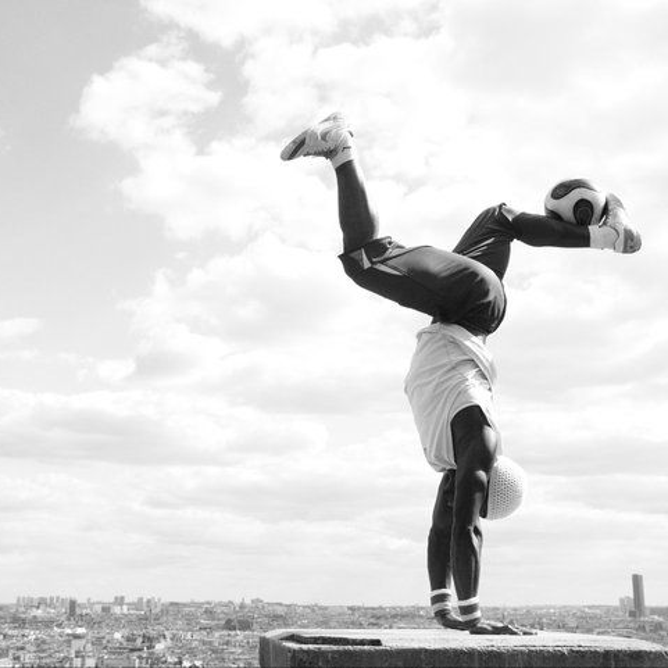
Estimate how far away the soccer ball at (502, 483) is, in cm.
534.0
